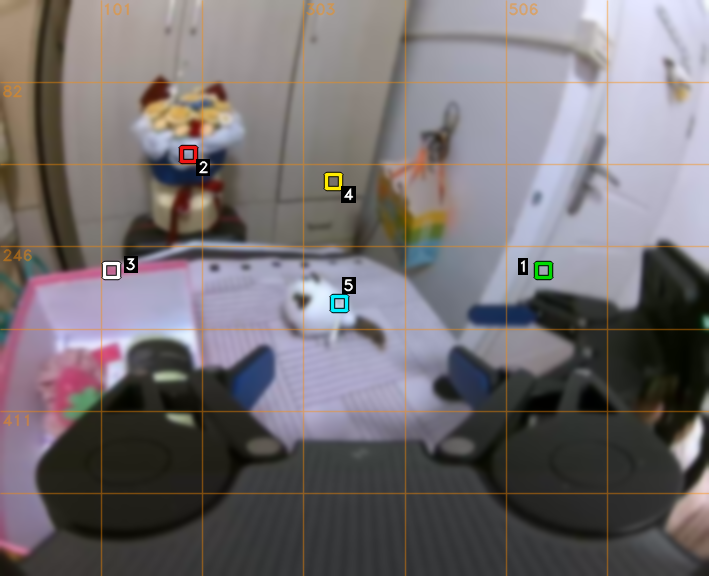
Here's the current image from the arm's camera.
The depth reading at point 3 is 274 millimetres.
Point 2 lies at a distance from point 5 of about 470 millimetres.
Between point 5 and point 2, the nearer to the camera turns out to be point 5.
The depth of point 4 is 1135 millimetres.
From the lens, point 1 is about 795 millimetres away.
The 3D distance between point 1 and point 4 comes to 747 millimetres.
